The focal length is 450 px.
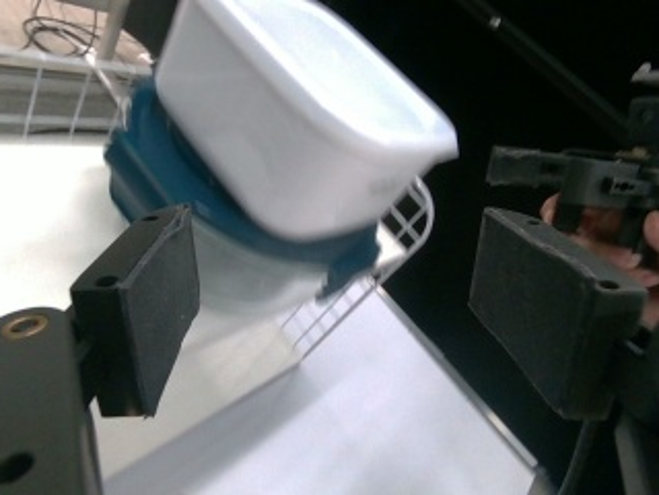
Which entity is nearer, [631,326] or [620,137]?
[631,326]

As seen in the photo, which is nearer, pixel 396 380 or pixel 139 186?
pixel 139 186

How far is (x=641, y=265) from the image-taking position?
0.317 metres

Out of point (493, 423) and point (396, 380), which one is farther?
point (493, 423)

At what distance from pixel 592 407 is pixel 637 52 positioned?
1341mm

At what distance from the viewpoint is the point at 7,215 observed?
0.687ft

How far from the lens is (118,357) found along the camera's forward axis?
7.4 centimetres

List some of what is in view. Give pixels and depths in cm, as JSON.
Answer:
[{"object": "box", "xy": [293, 114], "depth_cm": 16.5}]

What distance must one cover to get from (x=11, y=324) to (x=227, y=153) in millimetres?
133

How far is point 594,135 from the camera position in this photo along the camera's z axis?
3.831 feet

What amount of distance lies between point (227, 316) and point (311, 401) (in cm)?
29.3

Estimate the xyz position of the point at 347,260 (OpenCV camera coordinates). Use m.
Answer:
(0.008, 0.007, 0.220)

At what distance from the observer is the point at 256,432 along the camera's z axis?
0.434 meters

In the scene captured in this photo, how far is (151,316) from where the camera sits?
0.081 m

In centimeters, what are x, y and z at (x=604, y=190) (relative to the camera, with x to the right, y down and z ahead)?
(14.7, -3.0, 24.6)

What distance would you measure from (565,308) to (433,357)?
0.637m

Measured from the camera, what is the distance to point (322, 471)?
448 mm

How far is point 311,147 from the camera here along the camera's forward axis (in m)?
0.168
